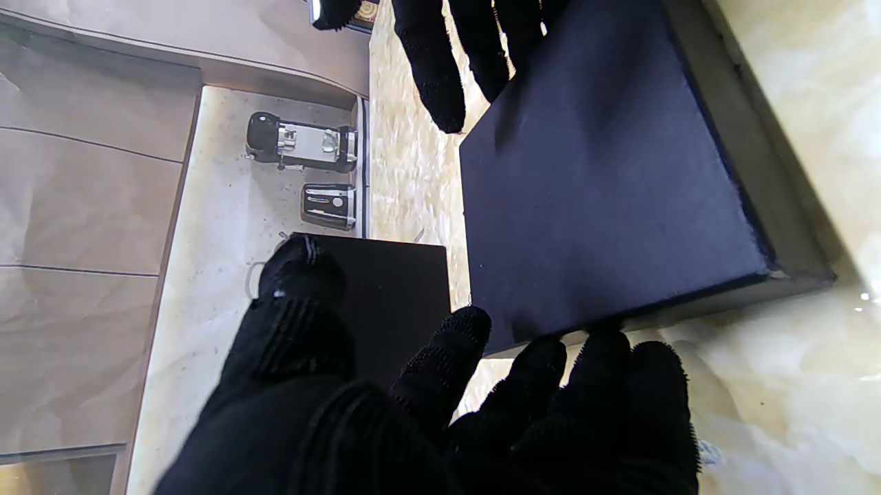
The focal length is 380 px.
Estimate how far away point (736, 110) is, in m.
0.117
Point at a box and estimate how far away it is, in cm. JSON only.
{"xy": [399, 303], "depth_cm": 34.0}
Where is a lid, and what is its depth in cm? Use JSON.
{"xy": [606, 179], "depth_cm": 13.6}
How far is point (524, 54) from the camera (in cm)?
19.3
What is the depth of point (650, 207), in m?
0.120
